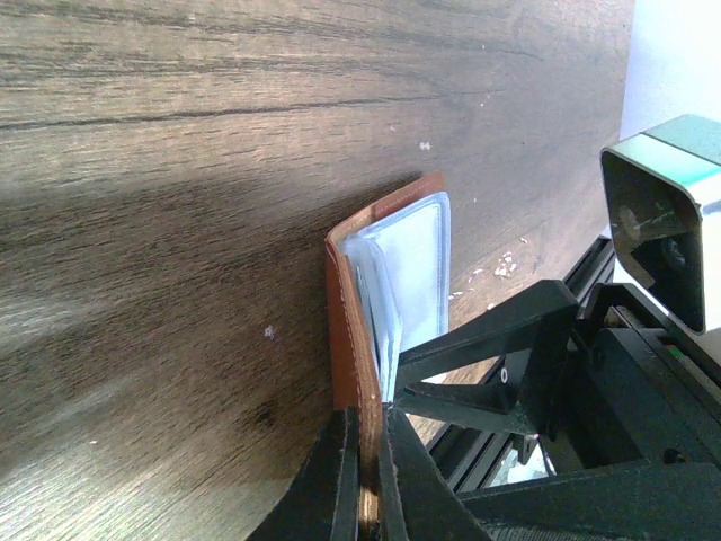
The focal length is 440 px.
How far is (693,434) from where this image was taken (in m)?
0.10

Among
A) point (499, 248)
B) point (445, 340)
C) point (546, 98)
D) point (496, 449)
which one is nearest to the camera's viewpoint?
point (445, 340)

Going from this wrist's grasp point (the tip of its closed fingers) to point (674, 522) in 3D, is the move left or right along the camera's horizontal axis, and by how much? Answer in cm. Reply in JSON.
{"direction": "right", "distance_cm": 6.3}

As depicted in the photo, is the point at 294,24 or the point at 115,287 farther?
the point at 294,24

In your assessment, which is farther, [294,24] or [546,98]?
[546,98]

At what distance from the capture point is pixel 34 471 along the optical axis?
9.1 centimetres

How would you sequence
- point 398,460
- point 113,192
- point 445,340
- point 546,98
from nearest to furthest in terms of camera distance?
point 398,460 → point 113,192 → point 445,340 → point 546,98

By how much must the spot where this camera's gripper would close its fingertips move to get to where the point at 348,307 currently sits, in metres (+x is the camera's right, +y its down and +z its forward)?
(-0.005, -0.025, 0.031)

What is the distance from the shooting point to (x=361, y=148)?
0.16 metres

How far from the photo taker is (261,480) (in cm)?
14.4

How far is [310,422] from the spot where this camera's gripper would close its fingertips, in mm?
70

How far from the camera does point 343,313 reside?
14.0cm

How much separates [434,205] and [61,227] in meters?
0.13

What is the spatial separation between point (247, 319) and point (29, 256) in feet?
0.19

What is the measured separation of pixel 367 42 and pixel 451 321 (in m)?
0.15

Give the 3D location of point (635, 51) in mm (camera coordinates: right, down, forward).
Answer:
(341, -281, 550)

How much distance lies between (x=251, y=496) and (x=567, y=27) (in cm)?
36.4

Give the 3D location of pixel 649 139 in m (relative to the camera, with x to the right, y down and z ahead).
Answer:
(0.074, -0.035, 0.114)

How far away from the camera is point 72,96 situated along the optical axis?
0.282 feet

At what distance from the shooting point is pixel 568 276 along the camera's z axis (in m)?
0.47

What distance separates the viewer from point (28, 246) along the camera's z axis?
0.276ft

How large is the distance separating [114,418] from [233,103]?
8.3 cm

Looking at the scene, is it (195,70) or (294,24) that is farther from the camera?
(294,24)

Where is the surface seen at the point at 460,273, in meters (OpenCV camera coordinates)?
(0.052, -0.001, 0.240)

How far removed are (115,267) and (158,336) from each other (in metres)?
0.02

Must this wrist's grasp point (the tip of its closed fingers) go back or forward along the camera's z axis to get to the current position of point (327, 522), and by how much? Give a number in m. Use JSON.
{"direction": "back", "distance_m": 0.043}

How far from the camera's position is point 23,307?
0.279ft
